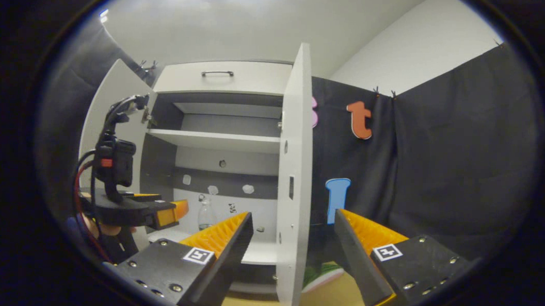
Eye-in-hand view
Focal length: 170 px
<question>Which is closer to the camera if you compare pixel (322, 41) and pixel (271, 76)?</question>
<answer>Pixel (271, 76).</answer>
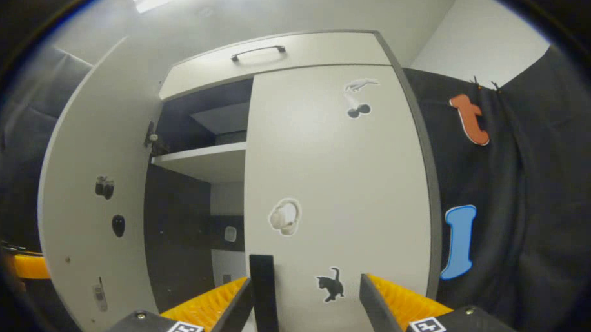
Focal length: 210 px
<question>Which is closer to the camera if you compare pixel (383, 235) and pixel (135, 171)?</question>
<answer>Pixel (383, 235).</answer>
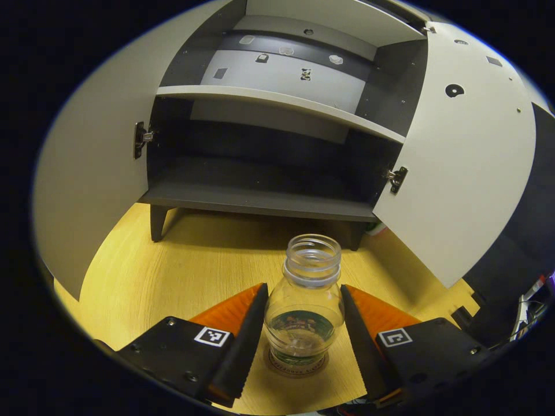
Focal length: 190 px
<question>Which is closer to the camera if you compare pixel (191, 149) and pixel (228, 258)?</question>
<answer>Pixel (228, 258).</answer>
